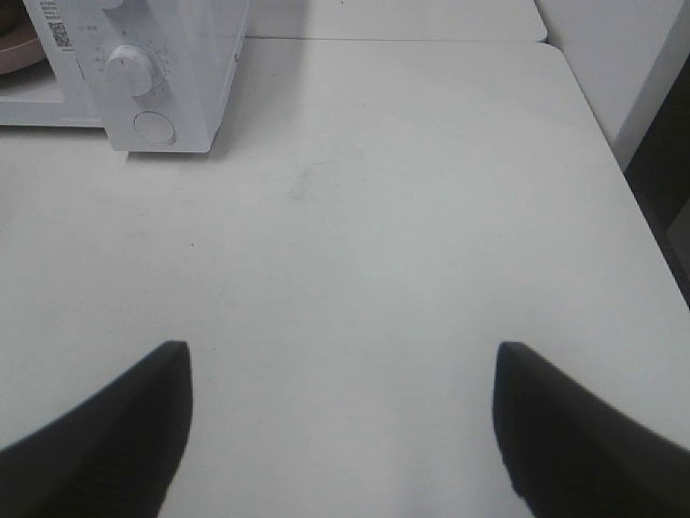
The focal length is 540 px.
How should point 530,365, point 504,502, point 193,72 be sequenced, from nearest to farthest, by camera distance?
point 530,365
point 504,502
point 193,72

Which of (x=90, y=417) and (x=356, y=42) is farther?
(x=356, y=42)

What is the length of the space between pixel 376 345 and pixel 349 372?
0.030 m

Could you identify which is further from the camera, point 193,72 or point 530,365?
point 193,72

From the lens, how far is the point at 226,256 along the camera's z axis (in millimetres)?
455

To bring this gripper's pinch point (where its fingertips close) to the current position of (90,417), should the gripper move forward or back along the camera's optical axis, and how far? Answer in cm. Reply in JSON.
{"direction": "back", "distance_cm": 3.7}

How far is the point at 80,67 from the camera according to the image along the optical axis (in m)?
0.451

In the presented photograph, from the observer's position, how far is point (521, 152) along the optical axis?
0.552 meters

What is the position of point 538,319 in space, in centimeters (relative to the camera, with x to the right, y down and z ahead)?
(15.0, 6.3, 41.9)

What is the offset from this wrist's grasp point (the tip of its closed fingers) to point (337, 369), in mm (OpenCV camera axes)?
(-5, 63, 267)

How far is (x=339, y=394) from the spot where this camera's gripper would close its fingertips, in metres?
0.266

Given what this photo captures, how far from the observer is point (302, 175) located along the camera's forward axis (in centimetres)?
52.3

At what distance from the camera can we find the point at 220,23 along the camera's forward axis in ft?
1.772

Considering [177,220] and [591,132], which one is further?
[591,132]

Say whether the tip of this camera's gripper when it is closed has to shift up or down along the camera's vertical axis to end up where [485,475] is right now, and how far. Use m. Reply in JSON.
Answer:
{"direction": "down", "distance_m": 0.118}

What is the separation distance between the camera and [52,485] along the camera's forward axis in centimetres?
6.4

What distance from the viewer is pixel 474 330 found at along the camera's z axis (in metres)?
0.411

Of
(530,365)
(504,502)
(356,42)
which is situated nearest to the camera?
(530,365)

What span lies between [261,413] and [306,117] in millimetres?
333

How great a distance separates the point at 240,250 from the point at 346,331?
120 mm

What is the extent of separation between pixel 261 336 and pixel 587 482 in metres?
0.339

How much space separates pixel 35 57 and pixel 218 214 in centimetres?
25.5

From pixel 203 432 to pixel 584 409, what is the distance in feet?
1.036

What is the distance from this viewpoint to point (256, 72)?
2.099 feet

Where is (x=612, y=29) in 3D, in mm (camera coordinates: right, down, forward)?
(280, -218, 569)

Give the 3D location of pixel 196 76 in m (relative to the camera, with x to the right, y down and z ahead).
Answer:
(-0.126, -0.138, 0.462)

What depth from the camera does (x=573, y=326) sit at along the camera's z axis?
0.415 meters
